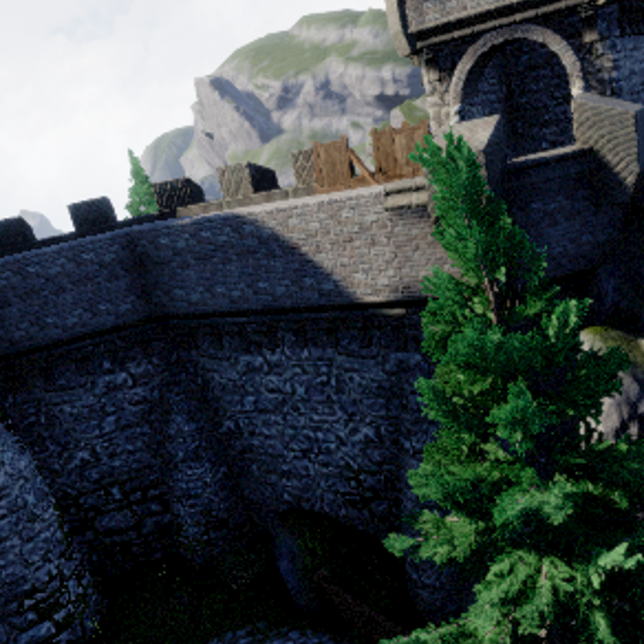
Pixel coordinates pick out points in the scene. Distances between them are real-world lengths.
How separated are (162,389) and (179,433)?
1493 mm

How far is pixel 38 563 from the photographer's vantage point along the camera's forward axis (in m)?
18.9

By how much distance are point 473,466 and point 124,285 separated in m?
12.6

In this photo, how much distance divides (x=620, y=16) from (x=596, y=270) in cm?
605

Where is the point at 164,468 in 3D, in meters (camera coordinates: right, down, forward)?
(-5.05, 4.81, 22.61)

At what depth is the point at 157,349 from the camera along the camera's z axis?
21.8 metres

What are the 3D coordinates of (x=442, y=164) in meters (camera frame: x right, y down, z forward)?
(1.76, -2.24, 10.36)

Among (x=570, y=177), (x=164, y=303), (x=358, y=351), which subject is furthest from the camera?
(x=164, y=303)

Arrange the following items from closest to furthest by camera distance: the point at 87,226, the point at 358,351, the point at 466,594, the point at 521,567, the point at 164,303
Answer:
the point at 521,567 < the point at 466,594 < the point at 358,351 < the point at 164,303 < the point at 87,226

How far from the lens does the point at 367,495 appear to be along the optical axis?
19757 millimetres

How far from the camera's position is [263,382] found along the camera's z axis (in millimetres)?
20413

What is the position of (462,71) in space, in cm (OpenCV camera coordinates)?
(364, -636, 1857)

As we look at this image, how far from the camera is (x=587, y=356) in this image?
11.4 metres

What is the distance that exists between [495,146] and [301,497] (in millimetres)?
11943

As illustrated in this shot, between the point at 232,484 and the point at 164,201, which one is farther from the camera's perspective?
the point at 164,201

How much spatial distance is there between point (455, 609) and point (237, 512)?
25.7 ft

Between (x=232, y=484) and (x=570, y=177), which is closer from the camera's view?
(x=570, y=177)

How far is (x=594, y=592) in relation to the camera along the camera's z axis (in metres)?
9.77

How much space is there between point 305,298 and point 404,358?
2928 mm

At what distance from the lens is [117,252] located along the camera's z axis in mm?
20507

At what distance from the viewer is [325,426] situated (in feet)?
64.7

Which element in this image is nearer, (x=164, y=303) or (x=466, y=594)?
(x=466, y=594)

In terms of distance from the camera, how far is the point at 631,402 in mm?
14312
